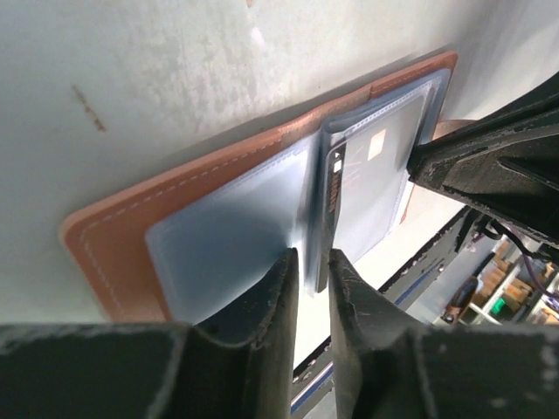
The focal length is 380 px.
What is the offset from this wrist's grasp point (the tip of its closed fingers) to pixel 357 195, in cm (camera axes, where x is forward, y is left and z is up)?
(0.7, -2.0, 2.4)

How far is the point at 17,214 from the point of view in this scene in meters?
0.077

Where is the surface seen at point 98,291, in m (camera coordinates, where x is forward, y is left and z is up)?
(0.096, 0.044, -0.020)

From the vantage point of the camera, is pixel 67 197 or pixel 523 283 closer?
pixel 67 197

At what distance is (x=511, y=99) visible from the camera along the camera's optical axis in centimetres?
25.9

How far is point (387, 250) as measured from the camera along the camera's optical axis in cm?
25.7

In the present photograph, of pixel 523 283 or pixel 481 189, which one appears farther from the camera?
pixel 523 283

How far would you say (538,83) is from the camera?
0.288m

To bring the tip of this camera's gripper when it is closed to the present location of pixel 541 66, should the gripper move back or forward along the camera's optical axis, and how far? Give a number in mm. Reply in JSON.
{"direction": "forward", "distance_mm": 116}

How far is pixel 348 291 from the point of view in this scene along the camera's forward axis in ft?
0.310

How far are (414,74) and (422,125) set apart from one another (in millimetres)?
29

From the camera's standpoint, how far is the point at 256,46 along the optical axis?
0.297 ft

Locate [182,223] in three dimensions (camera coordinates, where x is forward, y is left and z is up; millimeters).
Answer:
(102, 25, -4)

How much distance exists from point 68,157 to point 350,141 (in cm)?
8.4

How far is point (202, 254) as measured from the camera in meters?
0.113

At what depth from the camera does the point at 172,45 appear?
0.254ft

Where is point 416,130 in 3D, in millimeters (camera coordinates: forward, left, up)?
(162, -61, 35)

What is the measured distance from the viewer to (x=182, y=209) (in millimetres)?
100

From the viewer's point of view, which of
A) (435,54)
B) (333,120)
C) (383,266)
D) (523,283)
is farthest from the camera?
(523,283)

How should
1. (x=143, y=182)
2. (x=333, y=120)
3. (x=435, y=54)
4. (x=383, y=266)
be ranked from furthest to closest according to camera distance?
1. (x=383, y=266)
2. (x=435, y=54)
3. (x=333, y=120)
4. (x=143, y=182)

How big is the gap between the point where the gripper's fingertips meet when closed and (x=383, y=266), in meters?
0.145

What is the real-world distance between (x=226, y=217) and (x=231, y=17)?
0.175ft

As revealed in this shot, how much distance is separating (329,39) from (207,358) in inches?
3.68

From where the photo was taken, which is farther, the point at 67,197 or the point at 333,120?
the point at 333,120

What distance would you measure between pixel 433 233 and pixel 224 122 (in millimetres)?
283

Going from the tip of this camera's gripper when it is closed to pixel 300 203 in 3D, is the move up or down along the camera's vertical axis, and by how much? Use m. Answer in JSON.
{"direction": "up", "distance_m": 0.020}

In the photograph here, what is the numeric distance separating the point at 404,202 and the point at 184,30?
0.541 ft
